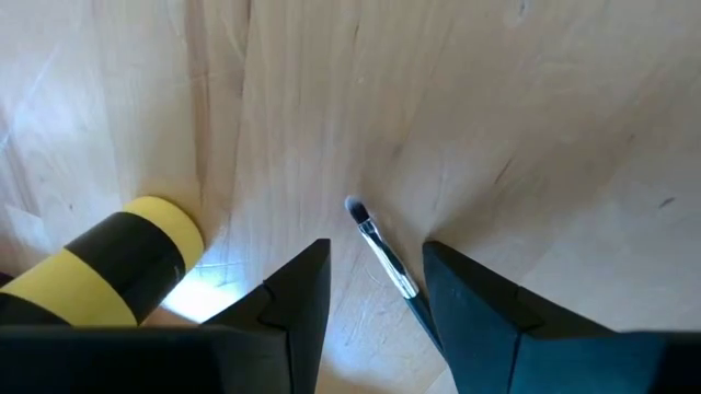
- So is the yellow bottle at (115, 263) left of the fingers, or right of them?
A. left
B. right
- A. left
